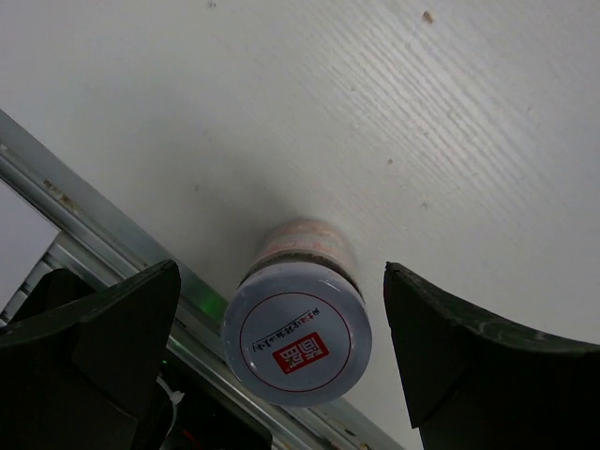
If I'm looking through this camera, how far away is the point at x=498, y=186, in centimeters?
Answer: 21.4
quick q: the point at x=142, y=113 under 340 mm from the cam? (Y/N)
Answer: Y.
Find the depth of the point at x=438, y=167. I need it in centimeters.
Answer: 21.4
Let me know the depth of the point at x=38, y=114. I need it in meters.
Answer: 0.222
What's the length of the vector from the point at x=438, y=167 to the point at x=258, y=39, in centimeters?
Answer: 12.6
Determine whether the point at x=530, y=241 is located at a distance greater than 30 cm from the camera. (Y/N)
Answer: N.
